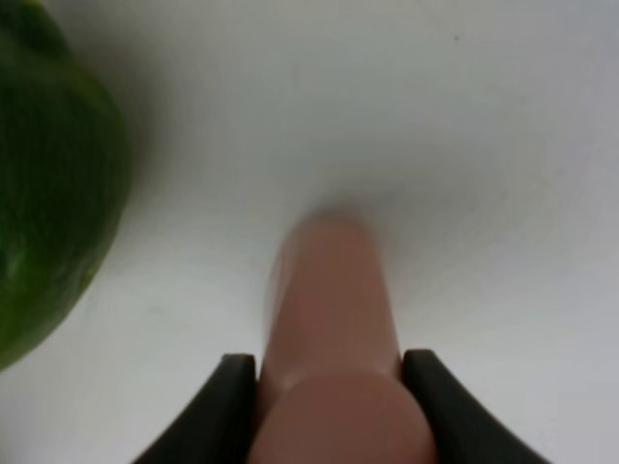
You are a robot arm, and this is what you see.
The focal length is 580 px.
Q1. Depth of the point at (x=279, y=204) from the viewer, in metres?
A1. Roughly 0.170 metres.

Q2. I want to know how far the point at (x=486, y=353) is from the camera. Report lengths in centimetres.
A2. That's 18.3 centimetres.

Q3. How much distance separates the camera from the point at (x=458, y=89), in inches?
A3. 6.3 inches.

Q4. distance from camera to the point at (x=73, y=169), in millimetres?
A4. Estimated at 112 millimetres.

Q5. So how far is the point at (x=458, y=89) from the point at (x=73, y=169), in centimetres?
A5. My estimate is 10.1 centimetres.

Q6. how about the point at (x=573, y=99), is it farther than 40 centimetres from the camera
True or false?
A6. false

